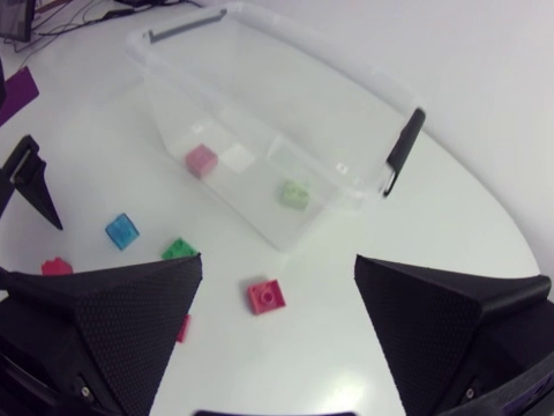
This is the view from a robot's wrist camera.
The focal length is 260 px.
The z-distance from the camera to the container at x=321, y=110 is 31.7 centimetres.
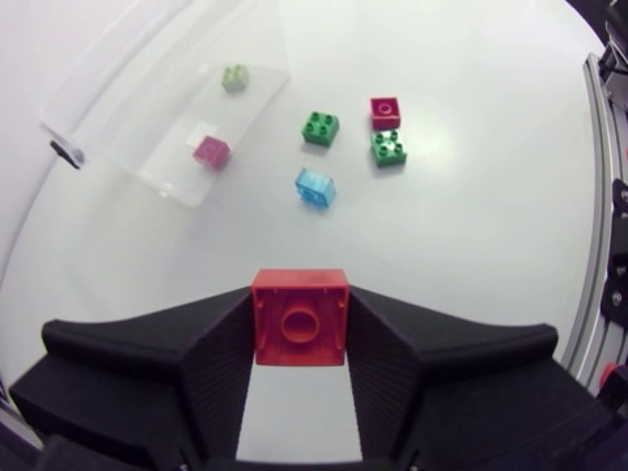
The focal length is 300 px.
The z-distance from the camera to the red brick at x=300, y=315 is 9.8 centimetres.
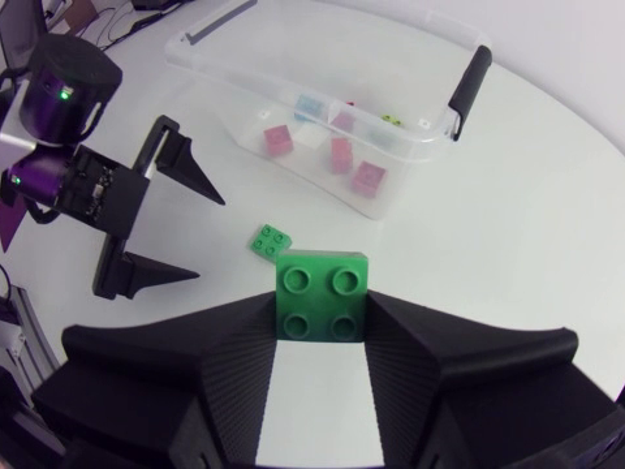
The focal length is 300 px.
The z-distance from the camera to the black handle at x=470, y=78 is 16.8 centimetres.
